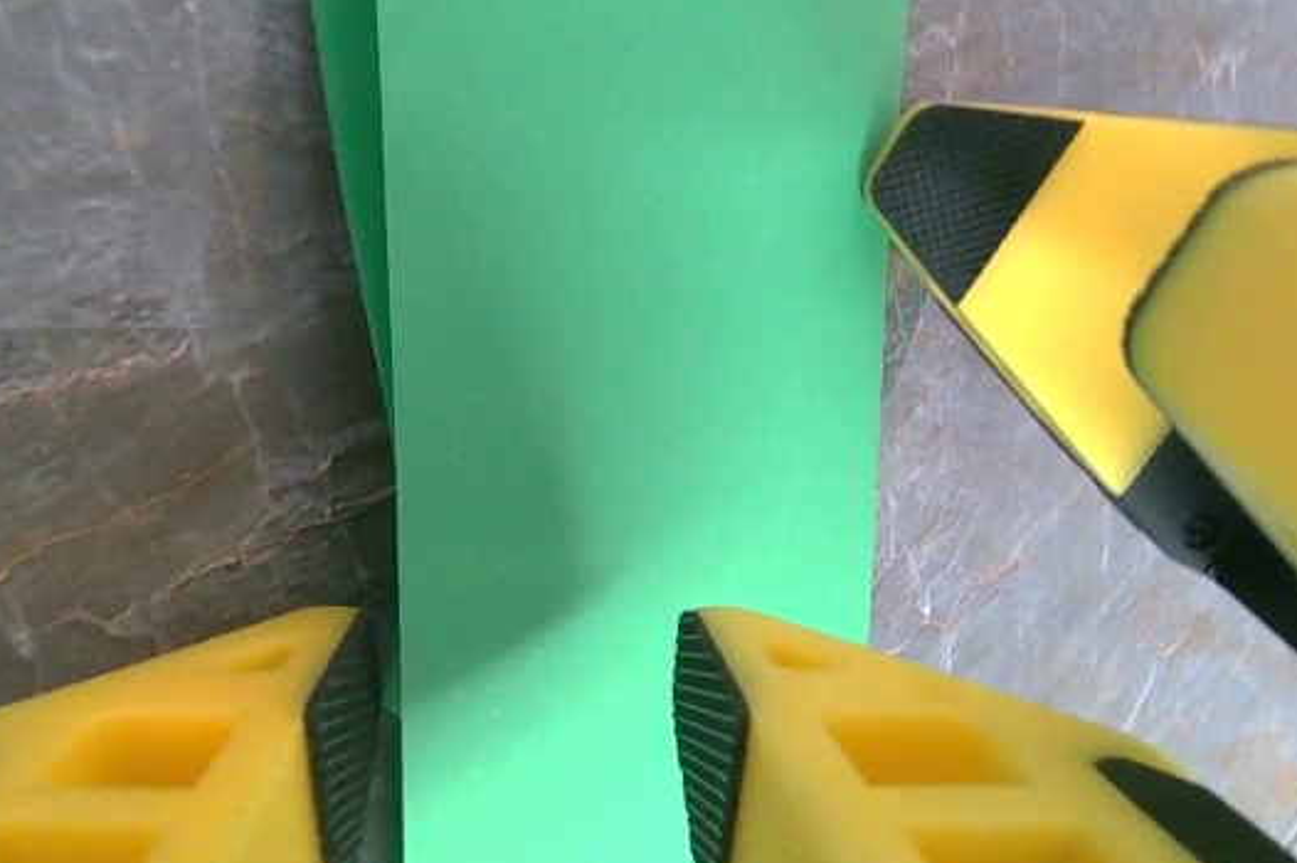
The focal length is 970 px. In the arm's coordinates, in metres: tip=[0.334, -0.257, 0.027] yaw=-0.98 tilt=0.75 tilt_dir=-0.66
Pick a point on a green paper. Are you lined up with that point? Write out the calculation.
Green paper: at (625, 240)
Where the gripper would land, going straight down: (469, 612)
Offset right in the image ≈ 0.023 m
Offset up in the image ≈ 0.035 m
Image right, in the arm's axes = (cos(yaw), sin(yaw)) = (cos(-0.98), sin(-0.98)) = (0.557, -0.830)
Image up, in the arm's axes = (-sin(yaw), cos(yaw)) = (0.830, 0.557)
Move = offset right × image right + offset up × image up = 0.023 × (0.557, -0.830) + 0.035 × (0.830, 0.557) = (0.042, 0.000) m
New position = tip + move = (0.334, -0.257) + (0.042, 0.000) = (0.376, -0.257) m
Length of the move = √(0.042² + 0.000²) = 0.042 m
Lined up (within 0.02 m)? 0.042 ≥ 0.02, so no
